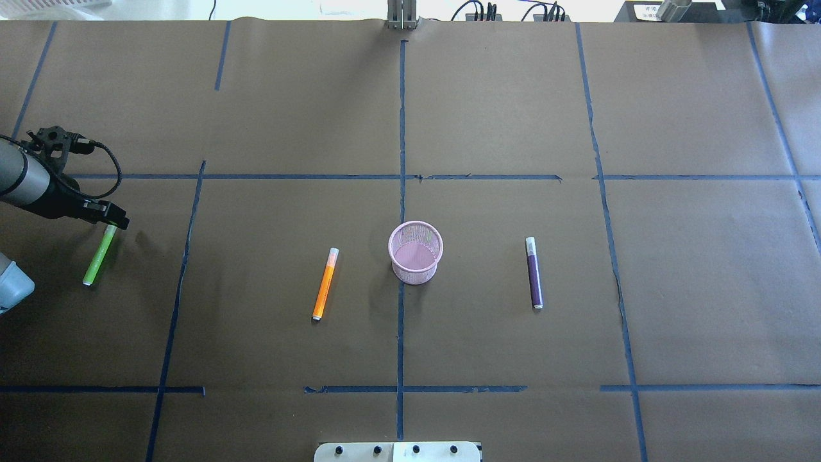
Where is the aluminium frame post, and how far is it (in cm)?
(402, 14), 98.9 cm
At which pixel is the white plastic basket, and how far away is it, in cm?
(25, 6), 112.9 cm
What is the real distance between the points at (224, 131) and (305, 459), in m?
0.648
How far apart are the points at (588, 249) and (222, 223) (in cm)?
70.1
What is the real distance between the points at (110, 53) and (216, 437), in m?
0.855
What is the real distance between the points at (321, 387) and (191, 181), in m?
0.482
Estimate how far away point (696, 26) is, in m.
1.045
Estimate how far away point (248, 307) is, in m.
0.800
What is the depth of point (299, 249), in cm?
84.7
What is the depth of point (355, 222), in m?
0.861
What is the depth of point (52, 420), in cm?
73.5
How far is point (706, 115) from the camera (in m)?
0.955
